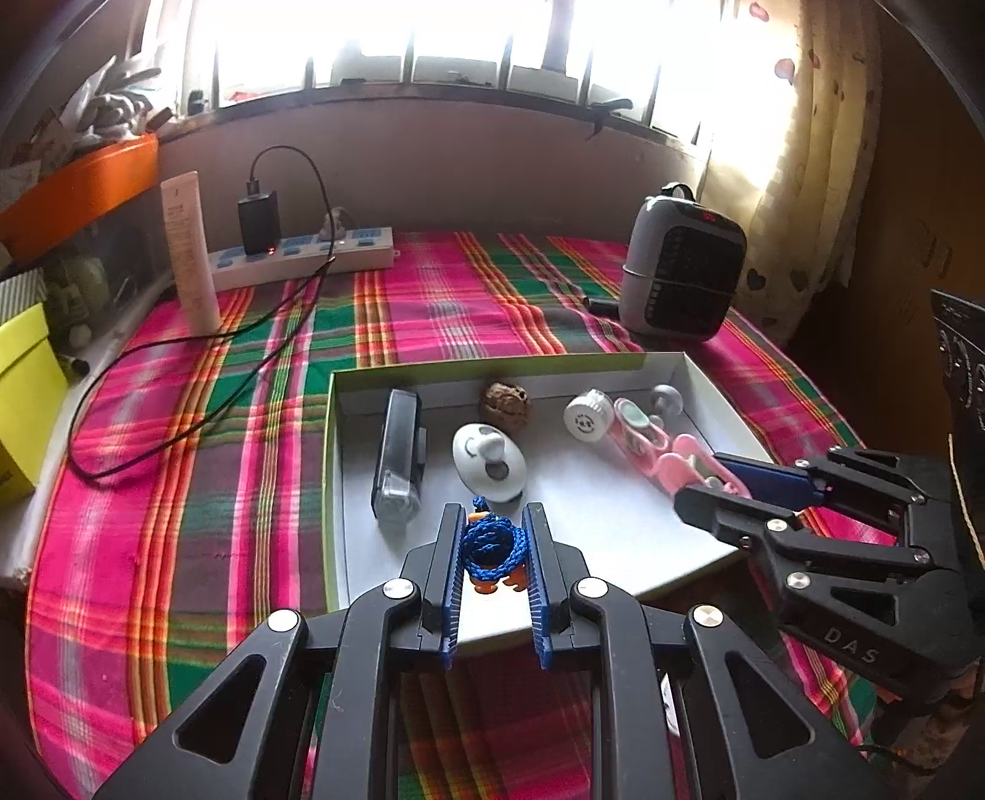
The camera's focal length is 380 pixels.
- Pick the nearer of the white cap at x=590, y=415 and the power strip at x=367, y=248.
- The white cap sits closer.
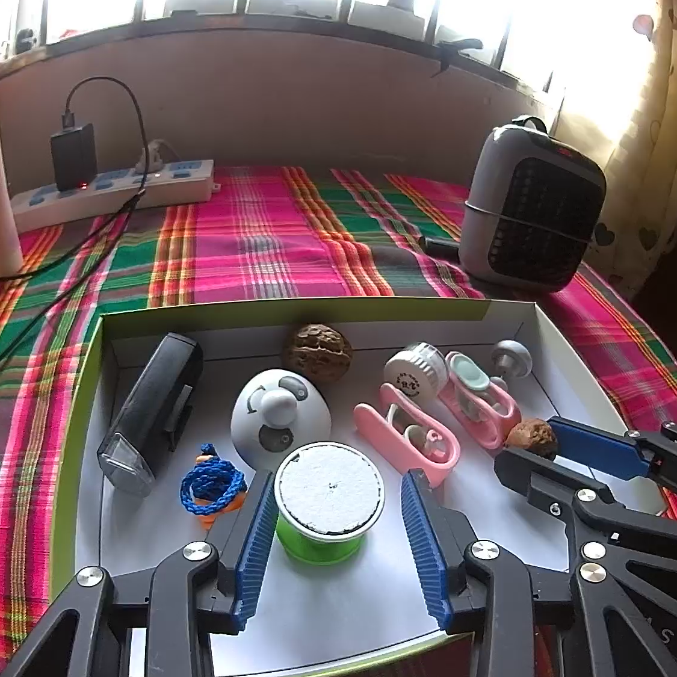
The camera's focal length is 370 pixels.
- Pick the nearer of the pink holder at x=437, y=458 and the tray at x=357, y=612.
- The tray sits closer.
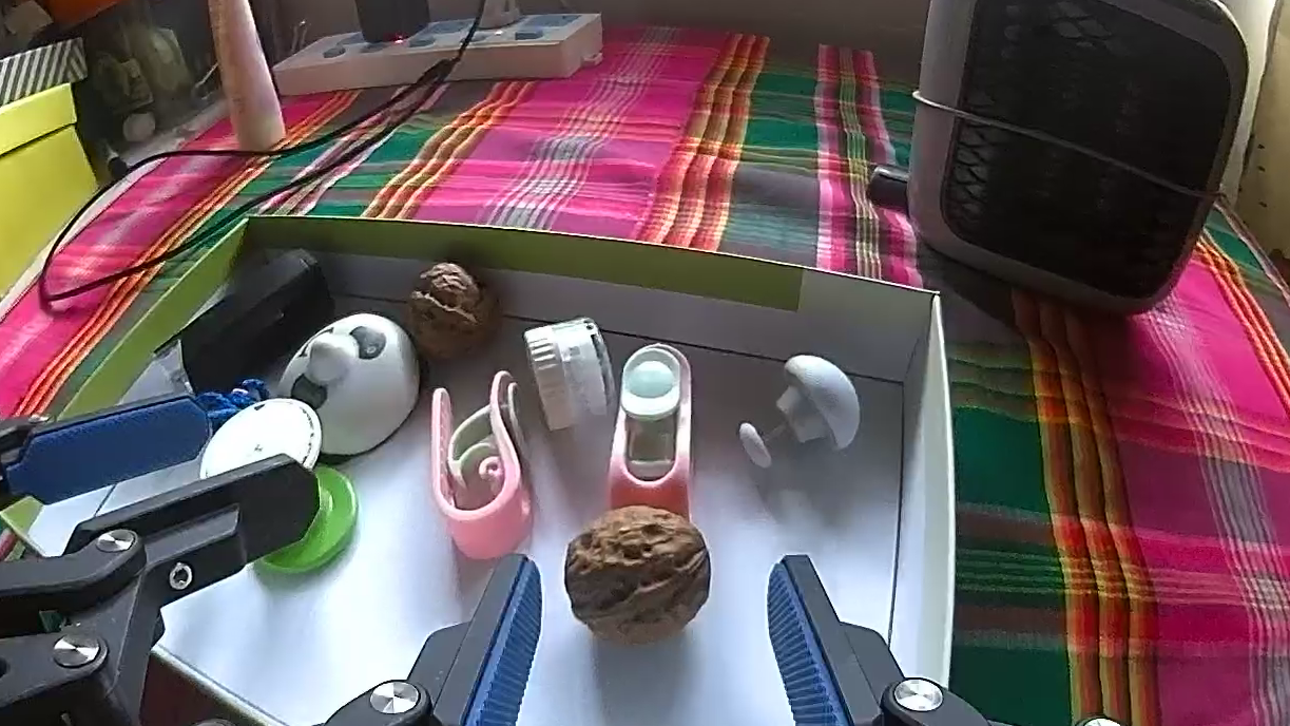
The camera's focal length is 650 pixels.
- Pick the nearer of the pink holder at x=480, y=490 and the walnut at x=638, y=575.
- The walnut sits closer.
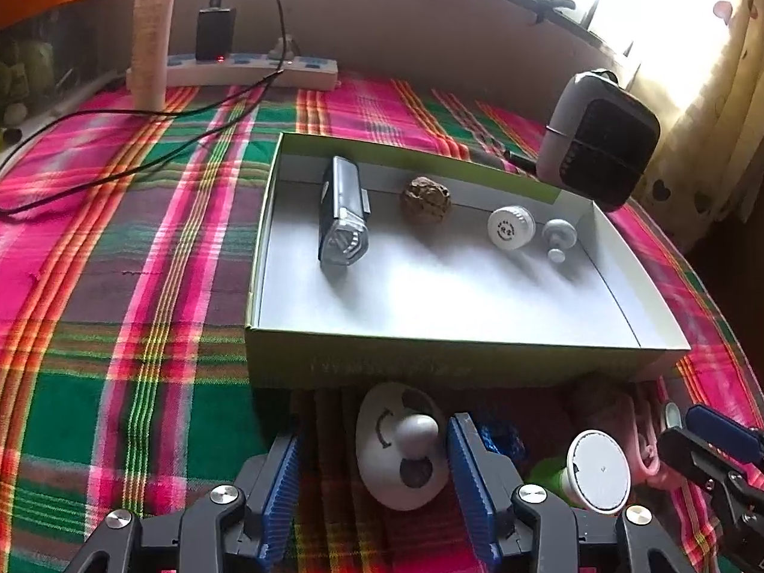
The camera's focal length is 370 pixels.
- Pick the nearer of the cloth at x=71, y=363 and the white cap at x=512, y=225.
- The cloth sits closer.
